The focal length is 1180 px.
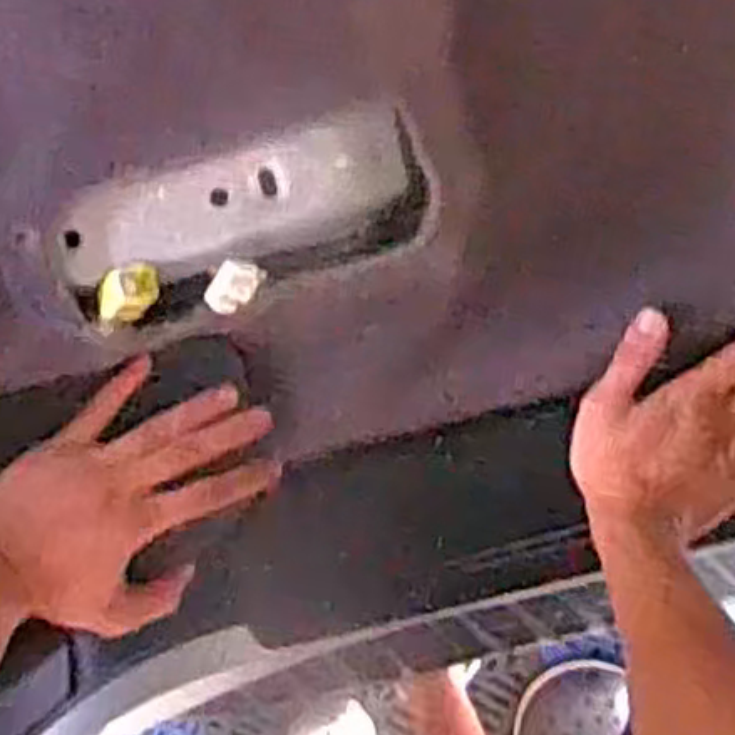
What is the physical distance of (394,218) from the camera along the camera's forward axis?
62.5 cm

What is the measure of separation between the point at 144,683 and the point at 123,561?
0.463 ft

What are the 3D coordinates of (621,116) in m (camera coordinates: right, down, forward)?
(0.146, -0.146, 0.688)

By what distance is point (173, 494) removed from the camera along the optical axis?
65.7cm

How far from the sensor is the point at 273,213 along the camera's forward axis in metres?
0.57

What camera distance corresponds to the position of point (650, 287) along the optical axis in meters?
0.71

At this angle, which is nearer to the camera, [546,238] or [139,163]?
[139,163]

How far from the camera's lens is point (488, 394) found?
74.4 centimetres

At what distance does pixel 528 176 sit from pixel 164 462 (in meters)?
0.27

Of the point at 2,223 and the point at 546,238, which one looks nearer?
the point at 2,223

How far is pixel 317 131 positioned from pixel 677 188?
246 mm

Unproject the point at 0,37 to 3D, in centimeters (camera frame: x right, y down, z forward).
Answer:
(-17.2, -15.4, 52.6)

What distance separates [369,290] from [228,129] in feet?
0.60

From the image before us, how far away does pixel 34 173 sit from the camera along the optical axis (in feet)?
1.78

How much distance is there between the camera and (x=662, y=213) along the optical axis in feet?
2.31

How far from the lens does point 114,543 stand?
0.65m

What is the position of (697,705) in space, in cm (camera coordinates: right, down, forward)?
(13.8, 14.2, 53.6)

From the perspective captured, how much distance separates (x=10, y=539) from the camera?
64.2 centimetres

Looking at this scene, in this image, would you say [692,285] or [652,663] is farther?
[692,285]

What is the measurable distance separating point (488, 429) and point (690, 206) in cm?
18.1

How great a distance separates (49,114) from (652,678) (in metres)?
0.38
